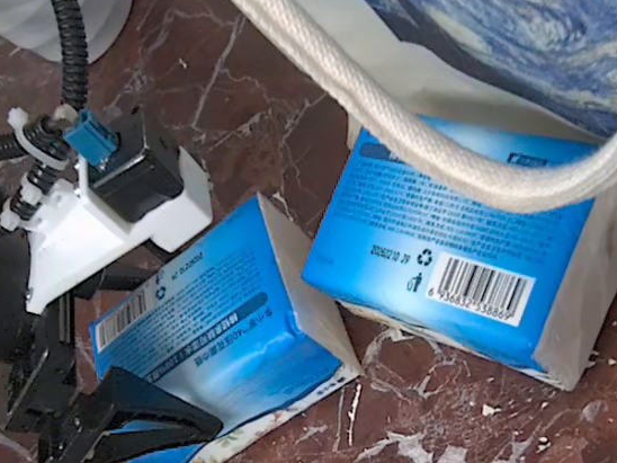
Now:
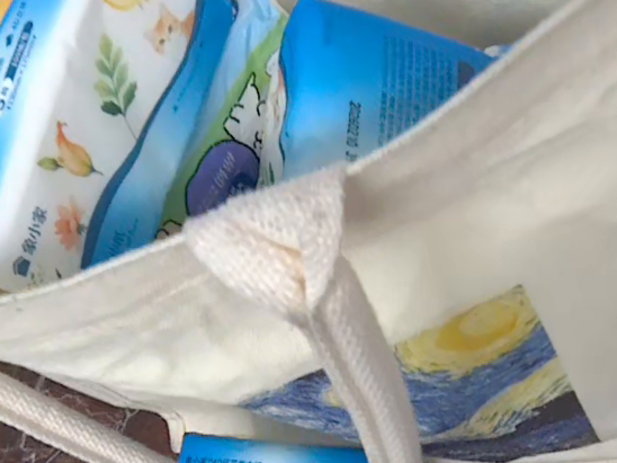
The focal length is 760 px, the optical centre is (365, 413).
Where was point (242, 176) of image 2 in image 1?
out of view
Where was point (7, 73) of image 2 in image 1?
out of view
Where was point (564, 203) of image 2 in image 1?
out of view
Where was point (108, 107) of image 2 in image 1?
out of view
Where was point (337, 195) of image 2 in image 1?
out of view
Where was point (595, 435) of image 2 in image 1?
out of view
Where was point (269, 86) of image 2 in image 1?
out of view
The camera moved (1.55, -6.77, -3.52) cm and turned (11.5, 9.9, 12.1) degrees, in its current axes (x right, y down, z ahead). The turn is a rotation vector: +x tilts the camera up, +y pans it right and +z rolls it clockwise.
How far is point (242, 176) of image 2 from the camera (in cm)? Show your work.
Match in image 1: out of view, so can't triangulate
Depth ≈ 32.6 cm
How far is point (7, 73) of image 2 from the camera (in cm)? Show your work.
Match in image 1: out of view, so can't triangulate
Depth ≈ 25.2 cm
